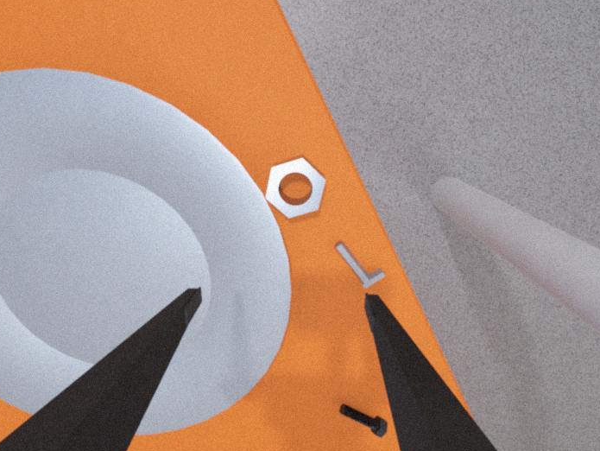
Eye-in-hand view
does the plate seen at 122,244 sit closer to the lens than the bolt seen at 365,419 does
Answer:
yes
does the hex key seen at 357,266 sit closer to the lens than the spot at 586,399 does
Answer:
yes
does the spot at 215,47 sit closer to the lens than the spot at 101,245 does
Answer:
yes
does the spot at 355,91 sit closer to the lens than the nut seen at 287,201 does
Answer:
no
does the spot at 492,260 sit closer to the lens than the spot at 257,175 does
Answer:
no
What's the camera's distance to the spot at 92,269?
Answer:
236 mm
